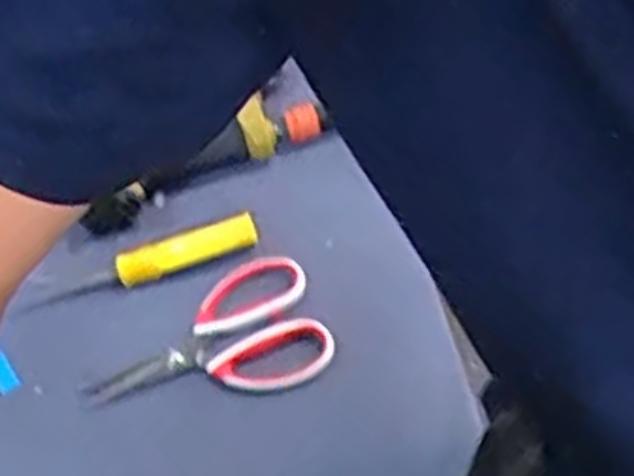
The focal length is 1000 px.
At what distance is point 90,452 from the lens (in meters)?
0.739

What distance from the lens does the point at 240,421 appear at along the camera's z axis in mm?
750

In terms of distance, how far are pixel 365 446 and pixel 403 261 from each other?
15.2 centimetres

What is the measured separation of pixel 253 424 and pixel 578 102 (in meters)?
0.523

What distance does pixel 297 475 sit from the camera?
72.1cm

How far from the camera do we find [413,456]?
0.715 meters

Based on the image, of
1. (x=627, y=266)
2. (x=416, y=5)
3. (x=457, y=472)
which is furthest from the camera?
(x=457, y=472)

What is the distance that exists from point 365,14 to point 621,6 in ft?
0.227

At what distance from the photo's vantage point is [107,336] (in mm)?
766

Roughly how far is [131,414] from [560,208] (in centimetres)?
52.1

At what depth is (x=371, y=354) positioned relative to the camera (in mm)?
763

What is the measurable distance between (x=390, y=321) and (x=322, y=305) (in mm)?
55

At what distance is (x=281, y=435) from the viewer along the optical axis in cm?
73.9

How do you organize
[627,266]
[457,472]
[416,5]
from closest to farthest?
[416,5] → [627,266] → [457,472]

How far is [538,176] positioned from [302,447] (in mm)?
475

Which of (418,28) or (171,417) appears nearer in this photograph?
(418,28)

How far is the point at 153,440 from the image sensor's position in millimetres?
746

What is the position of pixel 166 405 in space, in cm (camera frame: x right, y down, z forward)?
(-11.4, 12.7, 75.9)

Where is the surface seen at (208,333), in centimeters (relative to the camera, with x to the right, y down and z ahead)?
(-8.4, 7.4, 77.7)

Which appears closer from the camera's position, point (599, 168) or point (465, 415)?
point (599, 168)

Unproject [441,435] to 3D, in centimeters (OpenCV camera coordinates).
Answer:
(9.0, 14.4, 71.9)

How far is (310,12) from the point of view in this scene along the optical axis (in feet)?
0.924

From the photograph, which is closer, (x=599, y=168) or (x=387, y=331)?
(x=599, y=168)
